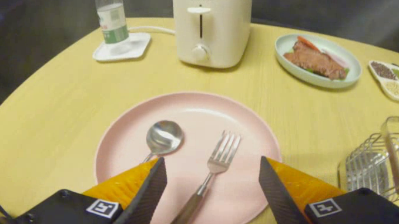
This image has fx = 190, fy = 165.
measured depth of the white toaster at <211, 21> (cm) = 27.8
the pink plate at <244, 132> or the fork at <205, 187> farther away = pink plate
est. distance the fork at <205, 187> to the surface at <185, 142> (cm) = 7.2
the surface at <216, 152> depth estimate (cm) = 22.9
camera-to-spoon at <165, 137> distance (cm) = 23.7
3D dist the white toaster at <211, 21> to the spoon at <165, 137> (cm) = 21.6
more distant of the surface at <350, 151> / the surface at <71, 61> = surface at <71, 61>
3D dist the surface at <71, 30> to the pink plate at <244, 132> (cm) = 90.1
